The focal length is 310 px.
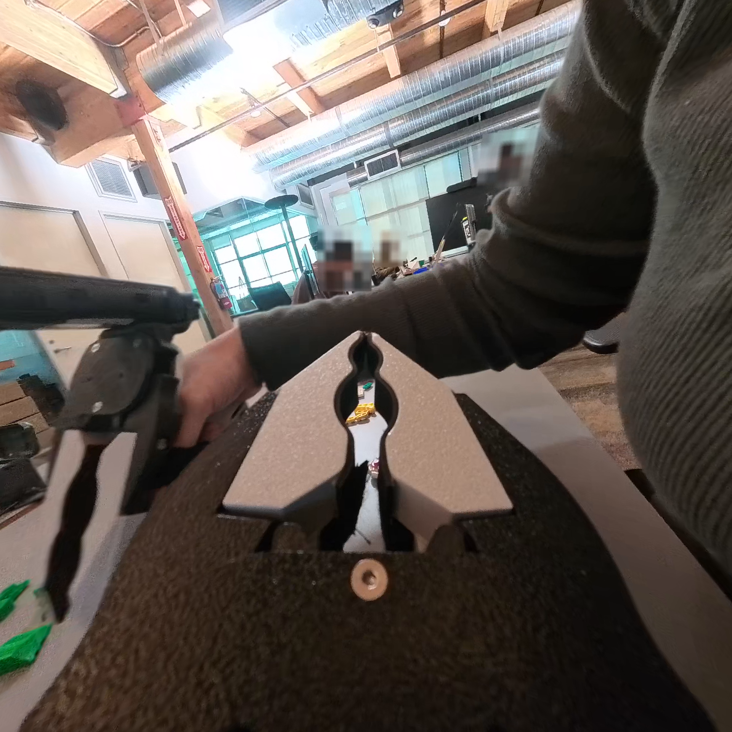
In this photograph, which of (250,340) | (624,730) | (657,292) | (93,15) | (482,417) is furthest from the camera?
(93,15)

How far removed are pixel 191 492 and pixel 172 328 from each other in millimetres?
169

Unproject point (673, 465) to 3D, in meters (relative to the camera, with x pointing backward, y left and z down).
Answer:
(-0.119, -0.119, 0.039)

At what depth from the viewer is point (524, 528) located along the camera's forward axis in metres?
0.061

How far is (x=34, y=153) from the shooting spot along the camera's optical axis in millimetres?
3301

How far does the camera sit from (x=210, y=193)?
4.603 meters

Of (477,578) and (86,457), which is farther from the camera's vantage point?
(86,457)

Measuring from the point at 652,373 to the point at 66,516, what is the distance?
300mm

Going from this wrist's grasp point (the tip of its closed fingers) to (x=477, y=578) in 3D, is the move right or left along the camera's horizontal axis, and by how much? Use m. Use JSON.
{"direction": "right", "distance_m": 0.018}

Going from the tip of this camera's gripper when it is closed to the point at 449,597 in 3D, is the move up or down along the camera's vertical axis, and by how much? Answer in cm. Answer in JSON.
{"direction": "down", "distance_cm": 5.1}

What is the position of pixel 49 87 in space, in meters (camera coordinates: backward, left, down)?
(-3.140, 3.238, -2.844)

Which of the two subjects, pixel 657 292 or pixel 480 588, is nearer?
pixel 480 588

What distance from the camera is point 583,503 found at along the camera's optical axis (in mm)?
183

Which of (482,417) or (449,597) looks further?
(482,417)

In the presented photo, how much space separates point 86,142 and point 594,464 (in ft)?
16.718

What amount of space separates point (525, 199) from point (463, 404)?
0.656ft

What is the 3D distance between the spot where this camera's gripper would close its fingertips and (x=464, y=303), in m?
0.130

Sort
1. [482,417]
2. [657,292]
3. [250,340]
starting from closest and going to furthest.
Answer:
[482,417]
[657,292]
[250,340]

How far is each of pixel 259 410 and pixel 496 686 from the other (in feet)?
0.244

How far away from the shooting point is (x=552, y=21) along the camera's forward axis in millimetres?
3441

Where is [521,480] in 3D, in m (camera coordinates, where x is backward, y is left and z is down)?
(-0.070, -0.035, 0.026)

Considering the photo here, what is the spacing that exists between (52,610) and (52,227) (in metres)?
4.915

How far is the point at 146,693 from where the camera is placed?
0.127 ft

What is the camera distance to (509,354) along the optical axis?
10.11 inches

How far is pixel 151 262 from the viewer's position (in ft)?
14.692

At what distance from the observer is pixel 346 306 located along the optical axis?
0.245 metres

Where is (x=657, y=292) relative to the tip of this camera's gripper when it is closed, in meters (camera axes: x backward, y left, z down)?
(0.022, -0.123, -0.016)
